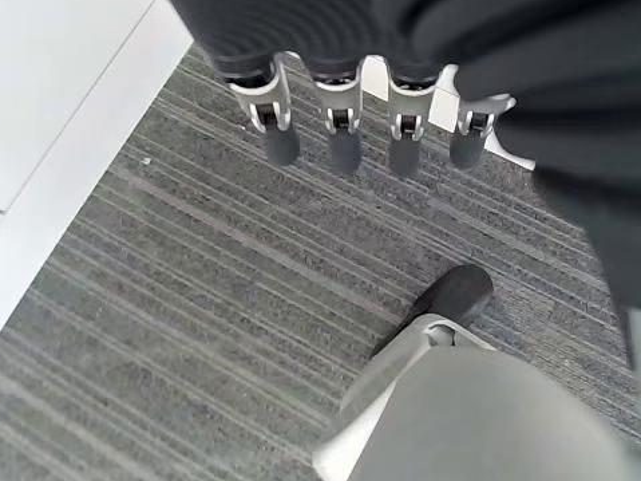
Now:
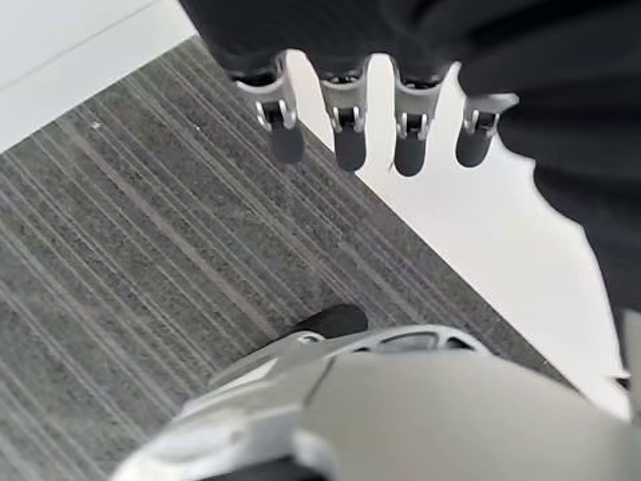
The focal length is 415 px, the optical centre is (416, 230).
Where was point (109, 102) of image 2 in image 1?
[149, 132]
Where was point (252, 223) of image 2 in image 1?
[332, 209]
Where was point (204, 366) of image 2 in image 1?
[337, 370]
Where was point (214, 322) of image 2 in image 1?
[332, 323]
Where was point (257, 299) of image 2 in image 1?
[365, 287]
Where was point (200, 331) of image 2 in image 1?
[321, 336]
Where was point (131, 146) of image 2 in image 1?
[188, 170]
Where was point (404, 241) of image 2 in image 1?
[501, 176]
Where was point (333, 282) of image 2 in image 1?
[437, 245]
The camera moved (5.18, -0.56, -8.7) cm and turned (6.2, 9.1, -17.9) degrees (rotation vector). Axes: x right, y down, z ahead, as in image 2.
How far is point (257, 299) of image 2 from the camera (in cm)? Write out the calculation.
In image 1: (365, 287)
Lens distortion: small
Without the rotation = (365, 287) rotated by (-6.2, -9.1, 17.9) degrees = (272, 306)
Parallax in x = 272 - 257 = 15 px
Pixels from centre = 272 - 416 = -144 px
Depth = (focal length * move right - pixels from centre * move ahead) / parallax = (415 * 5.18 - (-144) * (-8.7)) / 15 = (2149.7 - 1252.8) / 15 = 896.9 / 15 = 59.8 cm
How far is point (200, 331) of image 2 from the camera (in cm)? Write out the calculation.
In image 1: (321, 336)
Lens distortion: small
Without the rotation = (321, 336) rotated by (-6.2, -9.1, 17.9) degrees = (206, 344)
Parallax in y = 344 - 331 = 13 px
Pixels from centre = 344 - 230 = 114 px
Depth = (focal length * move down - pixels from centre * move ahead) / parallax = (415 * (-0.56) - 114 * (-8.7)) / 13 = (-232.4 - (-991.8)) / 13 = 759.4 / 13 = 58.4 cm
